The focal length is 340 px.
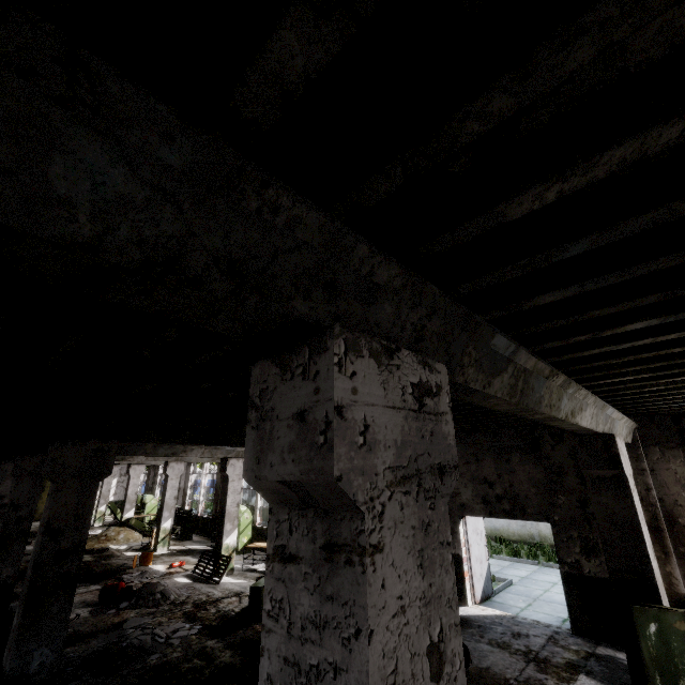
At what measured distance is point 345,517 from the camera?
46.2 inches

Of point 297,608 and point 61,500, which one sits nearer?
point 297,608

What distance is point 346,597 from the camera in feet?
3.58

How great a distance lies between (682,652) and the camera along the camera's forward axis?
4039 millimetres

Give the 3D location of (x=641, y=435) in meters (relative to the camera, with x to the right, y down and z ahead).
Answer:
(6.62, 2.05, 7.58)

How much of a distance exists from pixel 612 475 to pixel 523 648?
181 inches

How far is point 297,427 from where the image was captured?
1250 mm

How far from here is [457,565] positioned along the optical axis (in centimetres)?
959

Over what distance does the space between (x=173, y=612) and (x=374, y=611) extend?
11.0 metres

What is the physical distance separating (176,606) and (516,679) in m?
8.42

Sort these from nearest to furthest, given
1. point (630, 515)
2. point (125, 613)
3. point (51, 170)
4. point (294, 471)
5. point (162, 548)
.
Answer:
point (51, 170) → point (294, 471) → point (630, 515) → point (125, 613) → point (162, 548)

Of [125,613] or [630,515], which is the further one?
[125,613]

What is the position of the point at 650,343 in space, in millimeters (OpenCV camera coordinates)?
(3062, 5, 3408)

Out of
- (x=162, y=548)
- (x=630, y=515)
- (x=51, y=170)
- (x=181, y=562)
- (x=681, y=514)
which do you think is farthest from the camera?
(x=162, y=548)

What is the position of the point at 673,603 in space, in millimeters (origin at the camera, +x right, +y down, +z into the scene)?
(6290, 4949, 6504)

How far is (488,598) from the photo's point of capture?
9.94 meters

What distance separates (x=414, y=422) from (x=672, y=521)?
902 centimetres

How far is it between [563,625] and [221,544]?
34.4 feet

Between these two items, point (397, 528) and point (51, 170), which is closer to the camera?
point (51, 170)

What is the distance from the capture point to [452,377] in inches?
82.8

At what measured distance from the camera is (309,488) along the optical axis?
46.8 inches

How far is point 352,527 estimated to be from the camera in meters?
1.14

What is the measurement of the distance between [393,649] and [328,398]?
2.60ft
